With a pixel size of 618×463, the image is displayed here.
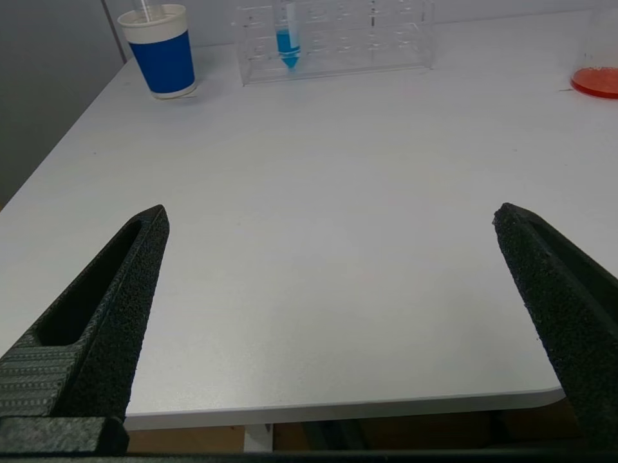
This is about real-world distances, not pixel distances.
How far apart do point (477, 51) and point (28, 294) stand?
1.905 ft

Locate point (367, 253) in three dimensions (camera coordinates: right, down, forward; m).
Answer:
(0.041, 0.016, 0.295)

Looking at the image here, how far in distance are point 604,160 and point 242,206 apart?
30.9 cm

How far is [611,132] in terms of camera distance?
386 mm

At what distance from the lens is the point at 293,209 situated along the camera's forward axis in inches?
13.32

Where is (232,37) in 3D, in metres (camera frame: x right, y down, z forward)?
(-0.125, -0.317, 0.671)

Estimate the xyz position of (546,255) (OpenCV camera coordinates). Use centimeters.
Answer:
(5.6, 0.6, 9.7)

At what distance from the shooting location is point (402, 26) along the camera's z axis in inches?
23.76

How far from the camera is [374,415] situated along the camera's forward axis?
22.0cm

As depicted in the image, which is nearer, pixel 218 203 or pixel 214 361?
pixel 214 361

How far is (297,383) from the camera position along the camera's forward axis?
0.741 ft

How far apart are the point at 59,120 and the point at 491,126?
808 mm

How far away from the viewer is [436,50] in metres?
0.577

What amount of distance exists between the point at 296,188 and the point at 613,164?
0.267 meters

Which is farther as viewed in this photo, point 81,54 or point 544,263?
point 81,54

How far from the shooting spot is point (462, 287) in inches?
10.45

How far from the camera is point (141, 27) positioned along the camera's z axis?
46.3 centimetres

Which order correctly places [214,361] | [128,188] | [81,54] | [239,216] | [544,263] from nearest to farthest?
[544,263] < [214,361] < [239,216] < [128,188] < [81,54]

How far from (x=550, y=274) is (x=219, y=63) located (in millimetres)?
607

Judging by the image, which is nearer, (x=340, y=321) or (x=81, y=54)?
(x=340, y=321)

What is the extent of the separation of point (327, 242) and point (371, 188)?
2.90 inches

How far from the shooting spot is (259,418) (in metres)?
0.222

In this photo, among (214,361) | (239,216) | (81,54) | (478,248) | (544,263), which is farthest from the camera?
(81,54)
